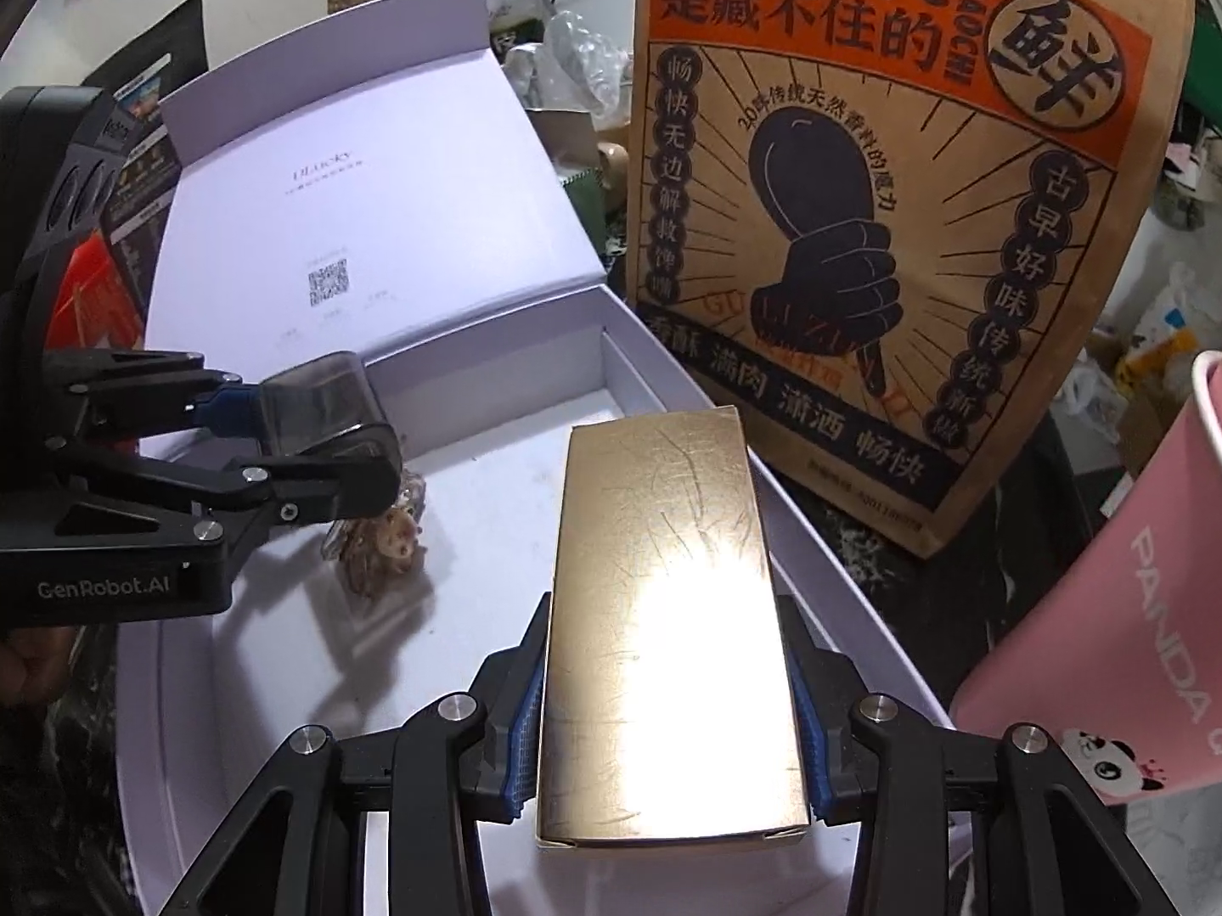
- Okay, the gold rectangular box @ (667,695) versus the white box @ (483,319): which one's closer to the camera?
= gold rectangular box
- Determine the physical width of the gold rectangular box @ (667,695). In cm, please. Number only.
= 4.3
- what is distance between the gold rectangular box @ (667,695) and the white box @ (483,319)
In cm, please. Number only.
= 15.7
